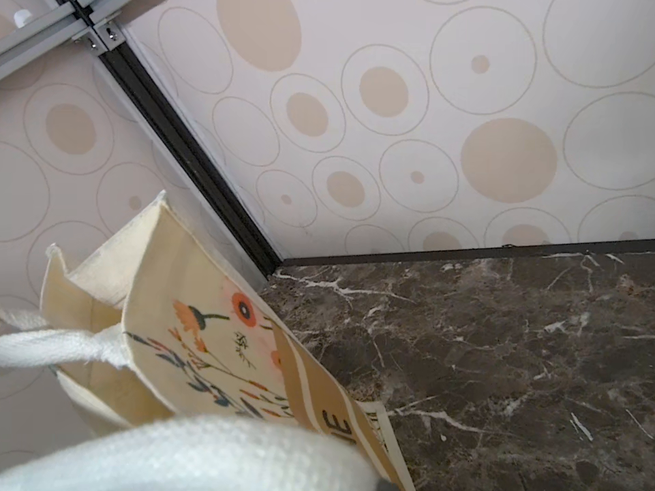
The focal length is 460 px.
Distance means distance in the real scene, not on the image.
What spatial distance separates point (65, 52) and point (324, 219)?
38.6 cm

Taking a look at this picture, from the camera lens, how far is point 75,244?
0.588 meters

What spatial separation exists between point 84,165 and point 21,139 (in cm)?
7.1

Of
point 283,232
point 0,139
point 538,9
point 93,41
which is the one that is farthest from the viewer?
point 283,232

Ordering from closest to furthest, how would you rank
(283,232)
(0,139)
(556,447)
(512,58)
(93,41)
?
(556,447) < (512,58) < (0,139) < (93,41) < (283,232)

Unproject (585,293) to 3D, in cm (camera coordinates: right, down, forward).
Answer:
(26.5, 4.6, 44.7)

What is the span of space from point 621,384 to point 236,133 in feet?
1.773

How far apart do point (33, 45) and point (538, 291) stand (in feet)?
2.011

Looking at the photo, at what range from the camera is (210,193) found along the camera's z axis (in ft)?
2.372

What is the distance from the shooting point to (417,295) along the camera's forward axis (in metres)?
0.562

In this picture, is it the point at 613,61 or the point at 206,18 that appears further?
the point at 206,18

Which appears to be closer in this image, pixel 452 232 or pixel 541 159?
pixel 541 159

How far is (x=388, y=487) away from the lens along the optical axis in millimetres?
89

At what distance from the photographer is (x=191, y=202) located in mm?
726

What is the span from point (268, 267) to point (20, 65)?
425 millimetres

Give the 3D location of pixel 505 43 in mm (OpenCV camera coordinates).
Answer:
(170, -179, 423)

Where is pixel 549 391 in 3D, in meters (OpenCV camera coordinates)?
(0.201, 0.124, 0.397)

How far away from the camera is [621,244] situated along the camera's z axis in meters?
0.469

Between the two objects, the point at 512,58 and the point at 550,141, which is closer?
the point at 512,58

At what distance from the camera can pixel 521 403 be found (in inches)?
15.87

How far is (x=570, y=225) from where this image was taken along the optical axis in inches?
20.26

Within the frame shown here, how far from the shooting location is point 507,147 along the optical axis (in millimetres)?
491

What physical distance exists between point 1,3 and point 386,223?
0.513 meters
